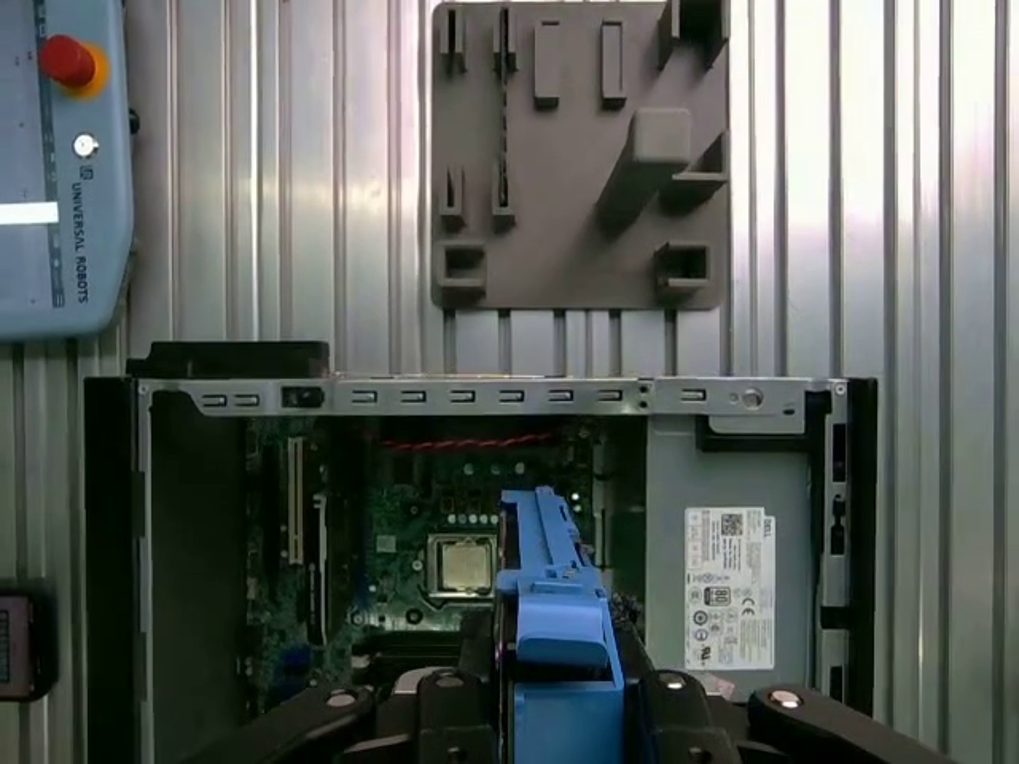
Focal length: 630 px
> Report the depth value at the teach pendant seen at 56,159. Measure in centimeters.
Approximately 41.4 cm
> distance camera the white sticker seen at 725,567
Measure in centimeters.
Approximately 29.7 cm
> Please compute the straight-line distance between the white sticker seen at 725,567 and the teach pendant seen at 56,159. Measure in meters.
Approximately 0.483 m
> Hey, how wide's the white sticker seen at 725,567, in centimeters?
Approximately 4.2 cm
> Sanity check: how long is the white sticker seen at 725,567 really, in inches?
Approximately 3.0 in
